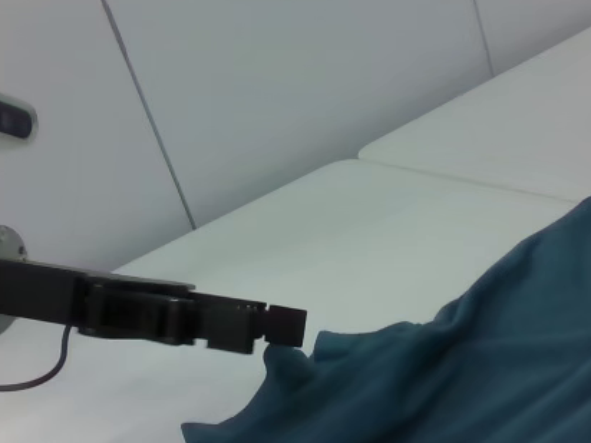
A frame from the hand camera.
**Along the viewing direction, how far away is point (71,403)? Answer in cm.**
approx. 59.9 centimeters

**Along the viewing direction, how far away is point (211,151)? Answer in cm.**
approx. 88.1 centimeters

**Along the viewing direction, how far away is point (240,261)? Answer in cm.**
approx. 73.3 centimeters

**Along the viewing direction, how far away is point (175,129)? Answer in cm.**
approx. 86.0 centimeters

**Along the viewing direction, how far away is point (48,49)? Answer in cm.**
approx. 78.6 centimeters

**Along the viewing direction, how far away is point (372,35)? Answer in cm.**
approx. 92.7 centimeters

